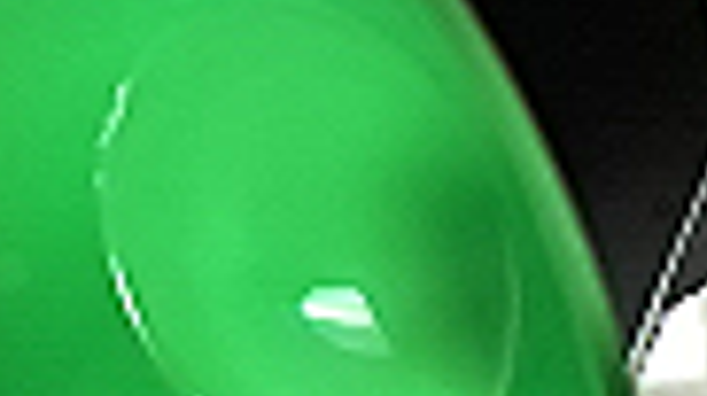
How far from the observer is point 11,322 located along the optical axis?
0.600 feet

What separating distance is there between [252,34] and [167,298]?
2.86 inches

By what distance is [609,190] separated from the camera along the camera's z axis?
1.284 ft

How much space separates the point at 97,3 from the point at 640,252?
0.324 m

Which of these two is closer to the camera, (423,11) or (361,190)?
(423,11)

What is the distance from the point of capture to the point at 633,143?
387 mm

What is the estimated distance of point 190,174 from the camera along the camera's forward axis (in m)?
0.169

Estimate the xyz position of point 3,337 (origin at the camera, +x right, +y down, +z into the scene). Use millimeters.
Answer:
(-87, 35, 183)

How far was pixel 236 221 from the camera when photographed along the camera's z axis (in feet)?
0.549

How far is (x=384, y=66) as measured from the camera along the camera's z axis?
0.141 meters

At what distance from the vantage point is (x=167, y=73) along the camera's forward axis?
16.3cm

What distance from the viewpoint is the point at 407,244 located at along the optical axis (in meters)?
0.149

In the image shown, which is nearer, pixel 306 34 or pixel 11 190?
pixel 306 34

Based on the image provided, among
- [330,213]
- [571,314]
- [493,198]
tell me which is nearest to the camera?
[571,314]

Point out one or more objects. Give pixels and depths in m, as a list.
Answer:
- lime green bowl (159, 236): 0.177 m

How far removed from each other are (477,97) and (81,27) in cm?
9.5

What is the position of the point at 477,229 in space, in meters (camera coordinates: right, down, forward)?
(0.025, 0.006, 0.136)

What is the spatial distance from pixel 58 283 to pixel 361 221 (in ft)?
0.272
